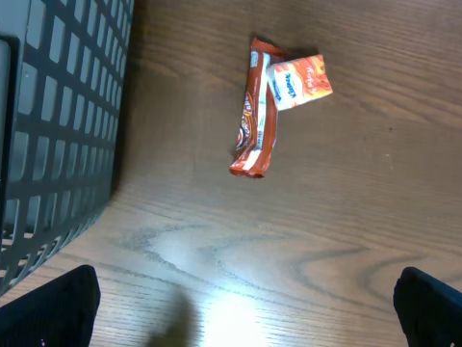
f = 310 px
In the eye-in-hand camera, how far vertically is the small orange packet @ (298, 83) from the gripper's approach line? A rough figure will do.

Approximately 6 millimetres up.

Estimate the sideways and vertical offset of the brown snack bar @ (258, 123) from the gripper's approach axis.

Go 16 millimetres to the right and 40 millimetres down.

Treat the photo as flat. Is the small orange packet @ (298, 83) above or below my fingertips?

In the photo, the small orange packet @ (298, 83) is above the fingertips.

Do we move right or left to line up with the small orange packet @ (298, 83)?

For the small orange packet @ (298, 83), it's right.

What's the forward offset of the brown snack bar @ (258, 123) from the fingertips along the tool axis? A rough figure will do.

Looks like 294 millimetres.

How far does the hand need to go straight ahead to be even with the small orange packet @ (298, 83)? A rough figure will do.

Still 303 millimetres.

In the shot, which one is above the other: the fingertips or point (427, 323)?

In the shot, the fingertips are above point (427, 323).

